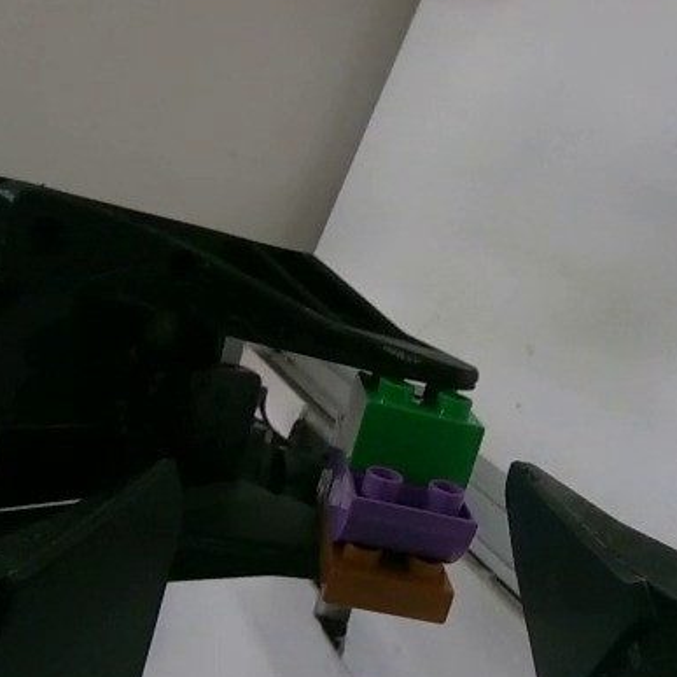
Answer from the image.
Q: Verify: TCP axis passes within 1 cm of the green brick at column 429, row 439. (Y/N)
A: N
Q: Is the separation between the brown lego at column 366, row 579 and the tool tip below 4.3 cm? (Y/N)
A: Y
